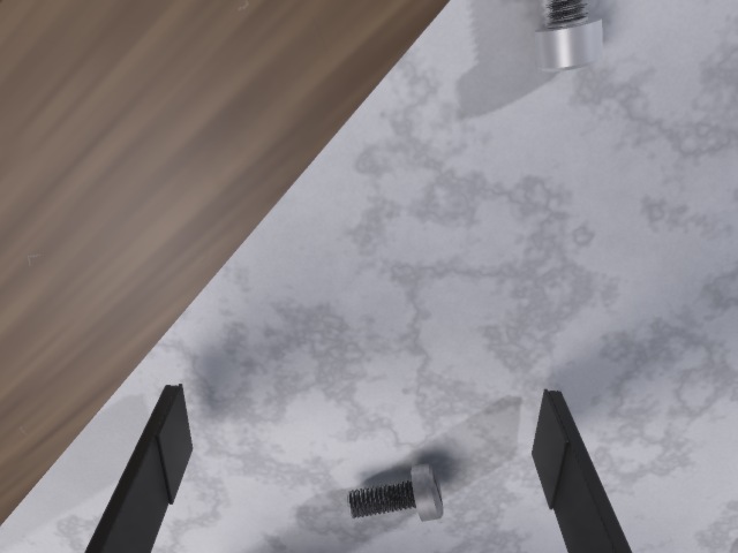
closer to gripper tips (the surface at <10, 546>, the bolt @ <401, 495>):
the bolt @ <401, 495>
closer to gripper tips (the surface at <547, 220>, the surface at <113, 46>):
the surface at <547, 220>
